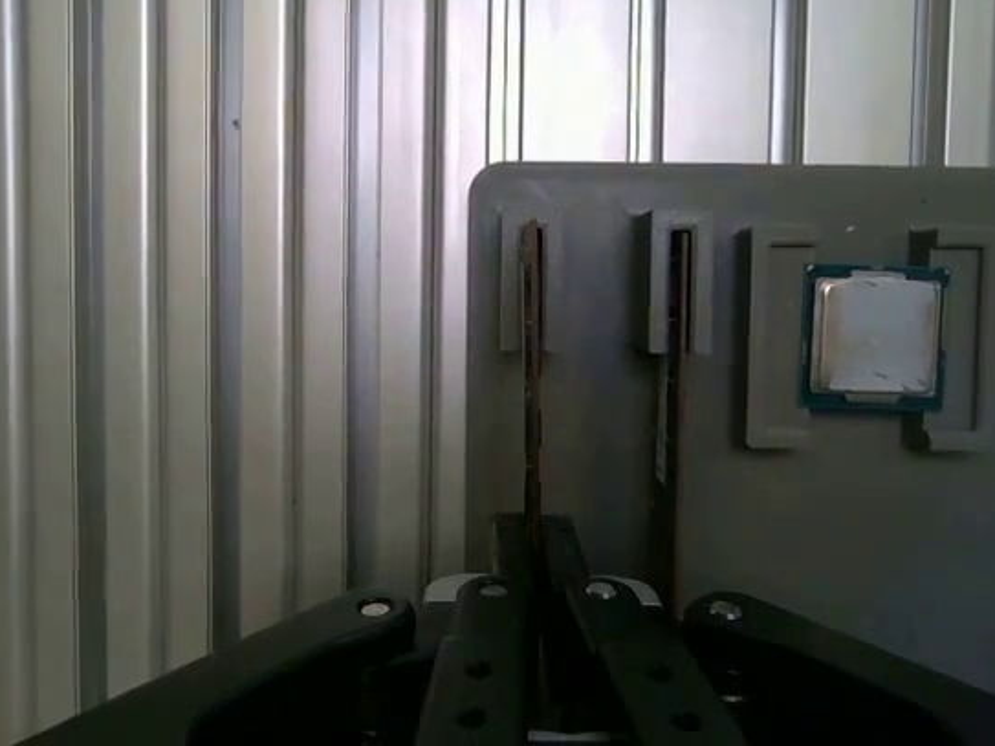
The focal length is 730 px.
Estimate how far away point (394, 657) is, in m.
0.10
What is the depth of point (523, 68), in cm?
20.0
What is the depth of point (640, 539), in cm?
19.7
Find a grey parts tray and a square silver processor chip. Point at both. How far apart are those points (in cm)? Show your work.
Grey parts tray: at (907, 530), depth: about 19.6 cm
Square silver processor chip: at (874, 319), depth: about 18.2 cm
Difference across the image: about 6.0 cm
Depth difference = 19.6 - 18.2 = 1.4 cm
Straight-line distance = sqrt(difference across the image^2 + depth difference^2) = sqrt(6.0^2 + 1.4^2) = 6.2 cm
